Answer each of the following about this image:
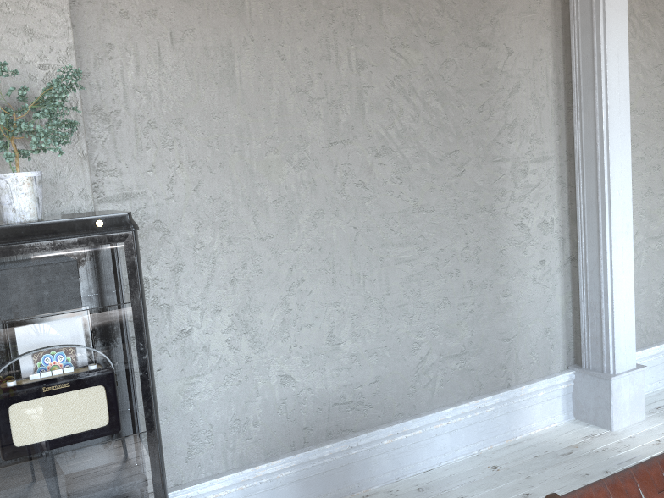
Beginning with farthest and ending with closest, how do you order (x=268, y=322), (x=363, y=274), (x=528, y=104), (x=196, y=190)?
(x=528, y=104), (x=363, y=274), (x=268, y=322), (x=196, y=190)

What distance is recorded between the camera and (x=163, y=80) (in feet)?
9.80

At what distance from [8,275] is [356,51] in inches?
73.4

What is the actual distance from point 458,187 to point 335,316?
92 centimetres

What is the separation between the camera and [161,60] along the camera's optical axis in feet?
9.77

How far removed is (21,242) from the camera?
219 cm

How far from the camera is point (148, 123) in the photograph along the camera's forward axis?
9.75 ft

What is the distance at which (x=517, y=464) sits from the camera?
3.69 meters

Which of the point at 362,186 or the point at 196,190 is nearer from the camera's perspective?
the point at 196,190

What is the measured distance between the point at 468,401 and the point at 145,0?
7.94ft

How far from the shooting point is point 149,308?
3020 millimetres

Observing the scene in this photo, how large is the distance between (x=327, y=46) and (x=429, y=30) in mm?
575

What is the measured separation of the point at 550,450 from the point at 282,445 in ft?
4.72

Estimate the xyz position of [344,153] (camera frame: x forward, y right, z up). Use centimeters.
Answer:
(341, 6, 43)

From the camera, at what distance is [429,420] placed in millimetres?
3696

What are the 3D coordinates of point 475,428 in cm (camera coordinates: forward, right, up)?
(388, 75, -94)

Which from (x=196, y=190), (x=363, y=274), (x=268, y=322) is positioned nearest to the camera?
(x=196, y=190)

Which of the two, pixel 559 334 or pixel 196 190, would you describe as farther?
pixel 559 334

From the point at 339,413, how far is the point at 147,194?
4.38 ft

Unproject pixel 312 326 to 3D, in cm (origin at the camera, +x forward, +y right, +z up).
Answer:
(339, -9, -35)

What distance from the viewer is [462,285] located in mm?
3793

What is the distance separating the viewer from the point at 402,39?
352 centimetres
